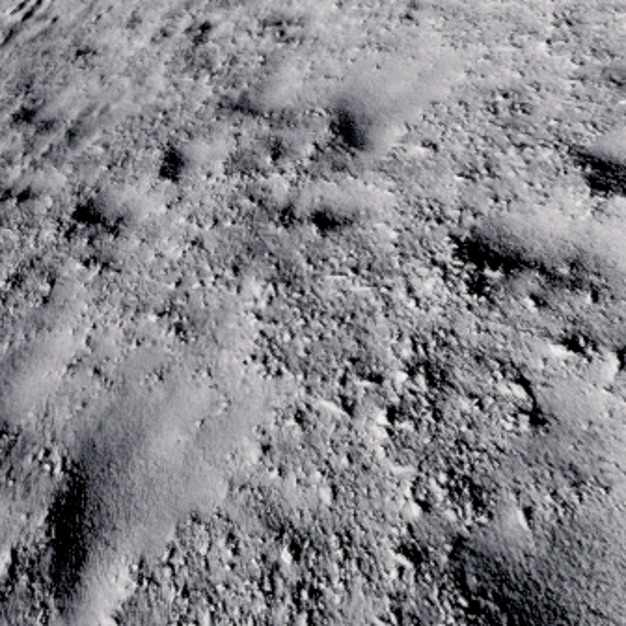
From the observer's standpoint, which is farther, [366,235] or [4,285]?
[4,285]

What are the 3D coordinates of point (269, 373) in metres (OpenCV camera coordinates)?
(-0.30, 0.39, 3.88)

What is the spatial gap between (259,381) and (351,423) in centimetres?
71

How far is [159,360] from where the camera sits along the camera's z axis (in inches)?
168

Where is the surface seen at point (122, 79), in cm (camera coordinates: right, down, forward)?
(-289, -353, 865)

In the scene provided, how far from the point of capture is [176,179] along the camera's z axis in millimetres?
6018

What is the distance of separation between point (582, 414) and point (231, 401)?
78.7 inches

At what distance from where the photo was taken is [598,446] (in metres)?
2.99

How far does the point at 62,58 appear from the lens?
10.5m

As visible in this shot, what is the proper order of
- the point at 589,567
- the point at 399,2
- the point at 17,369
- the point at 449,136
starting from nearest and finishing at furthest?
the point at 589,567, the point at 17,369, the point at 449,136, the point at 399,2

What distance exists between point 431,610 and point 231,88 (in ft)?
20.4

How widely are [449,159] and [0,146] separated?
6716mm

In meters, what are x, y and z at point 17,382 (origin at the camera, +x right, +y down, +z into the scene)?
(-2.31, 0.54, 4.53)

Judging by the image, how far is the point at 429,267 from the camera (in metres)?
4.12

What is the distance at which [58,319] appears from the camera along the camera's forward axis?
16.2ft

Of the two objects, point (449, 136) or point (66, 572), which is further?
point (449, 136)

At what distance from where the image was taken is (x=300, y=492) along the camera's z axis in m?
3.26

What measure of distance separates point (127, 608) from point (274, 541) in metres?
0.82

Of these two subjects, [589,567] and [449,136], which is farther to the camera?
[449,136]

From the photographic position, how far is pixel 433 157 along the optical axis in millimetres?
4934

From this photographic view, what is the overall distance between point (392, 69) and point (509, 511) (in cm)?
477

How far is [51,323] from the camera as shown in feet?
16.2

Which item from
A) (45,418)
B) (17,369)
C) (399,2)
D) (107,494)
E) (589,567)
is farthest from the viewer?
(399,2)
